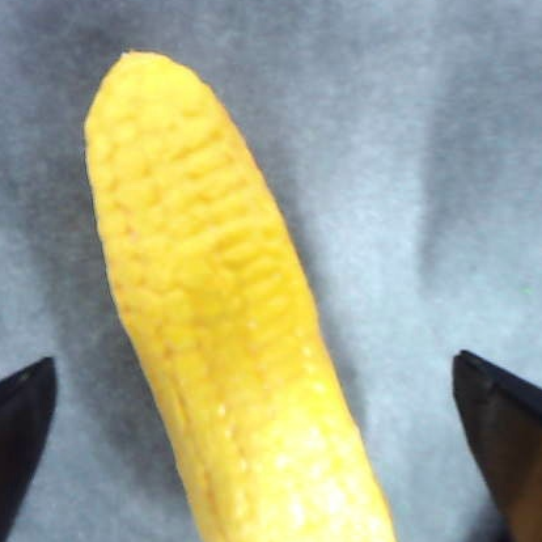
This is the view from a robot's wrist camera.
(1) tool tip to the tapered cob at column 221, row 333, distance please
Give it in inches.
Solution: 0.7
